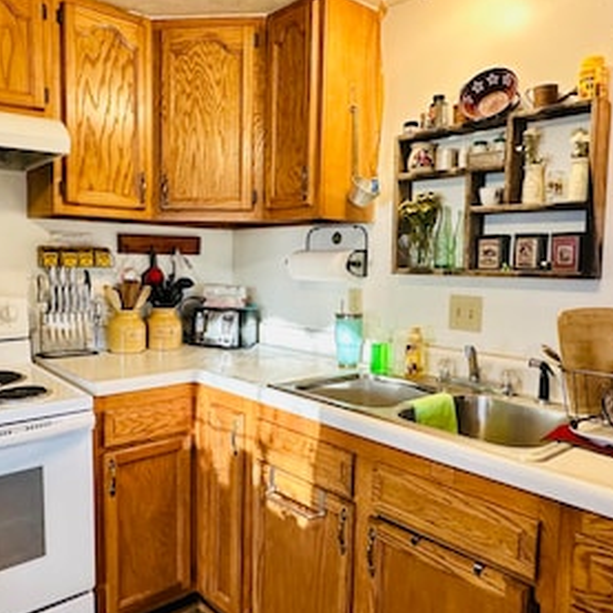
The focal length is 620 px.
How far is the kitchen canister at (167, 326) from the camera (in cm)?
254.5
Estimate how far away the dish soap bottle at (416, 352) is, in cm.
203.7
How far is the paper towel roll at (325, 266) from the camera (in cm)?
224.6
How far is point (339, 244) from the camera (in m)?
2.332
